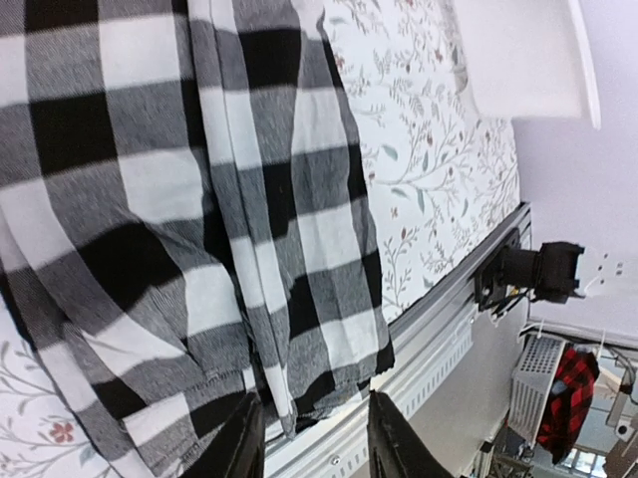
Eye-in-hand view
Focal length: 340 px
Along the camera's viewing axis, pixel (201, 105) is 15.2 centimetres out.
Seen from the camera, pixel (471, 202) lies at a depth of 41.4 centimetres.
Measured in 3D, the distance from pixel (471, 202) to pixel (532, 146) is 31.1 centimetres.
